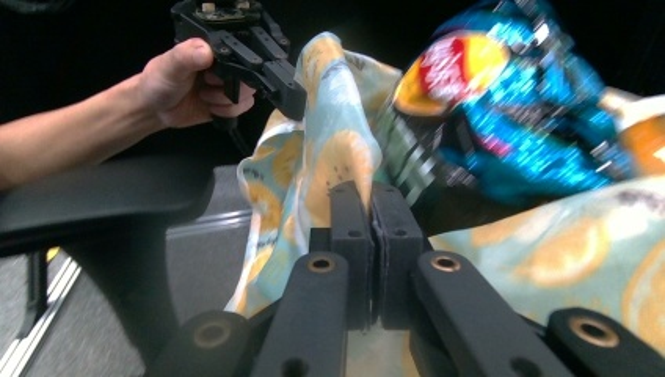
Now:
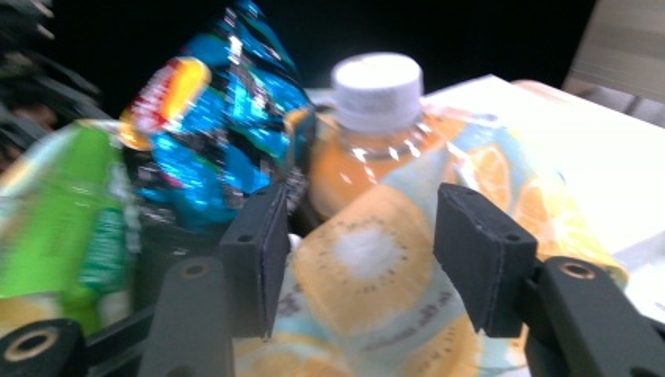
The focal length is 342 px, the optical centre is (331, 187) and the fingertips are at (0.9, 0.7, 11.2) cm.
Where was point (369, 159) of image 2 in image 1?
out of view
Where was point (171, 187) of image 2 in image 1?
[494, 156]
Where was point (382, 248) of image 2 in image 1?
out of view
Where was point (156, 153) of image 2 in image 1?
[469, 120]
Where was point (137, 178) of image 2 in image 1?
[431, 141]
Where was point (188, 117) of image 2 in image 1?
[499, 89]
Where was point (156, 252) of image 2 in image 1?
[449, 209]
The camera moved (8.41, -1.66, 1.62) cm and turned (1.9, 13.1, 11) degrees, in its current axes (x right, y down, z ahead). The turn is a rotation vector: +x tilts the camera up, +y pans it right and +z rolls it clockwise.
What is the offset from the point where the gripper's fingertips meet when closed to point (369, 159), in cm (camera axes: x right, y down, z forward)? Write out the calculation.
Match in image 1: out of view, so can't triangulate
Depth by eye ≈ 12.1 cm
Right of the camera = (x − centre x) × depth / focal length = (369 − 331) × 12.1 / 342 = 1.3 cm
Down from the camera = (y − centre y) × depth / focal length = (159 − 187) × 12.1 / 342 = -1.0 cm
From the fingertips = (right, down, depth) − fingertips = (1.3, -1.0, 12.1) − (0.9, 0.7, 11.2) = (0.4, -1.7, 0.9) cm
Is that point where the fingertips would close? maybe
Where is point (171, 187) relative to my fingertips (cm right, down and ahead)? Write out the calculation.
Match in image 1: (494, 156)
Lens distortion: small
Without the rotation = (494, 156) rotated by (-1.9, -13.1, -11) degrees = (399, 148)
Shift in x = 399 − 171 = 228 px
Pixels from centre = 399 − 331 = 68 px
Depth = (focal length × move right − pixels from centre × move ahead) / shift = (342 × 8.41 − 68 × 1.62) / 228 = (2876.22 − 110.16) / 228 = 2766.06 / 228 = 12.1 cm
Right of the camera = (x − centre x) × depth / focal length = (171 − 331) × 12.1 / 342 = -5.7 cm
Down from the camera = (y − centre y) × depth / focal length = (187 − 187) × 12.1 / 342 = 0.0 cm
From the fingertips = (right, down, depth) − fingertips = (-5.7, 0.0, 12.1) − (0.9, 0.7, 11.2) = (-6.6, -0.7, 0.9) cm
Is that point where the fingertips would close? no
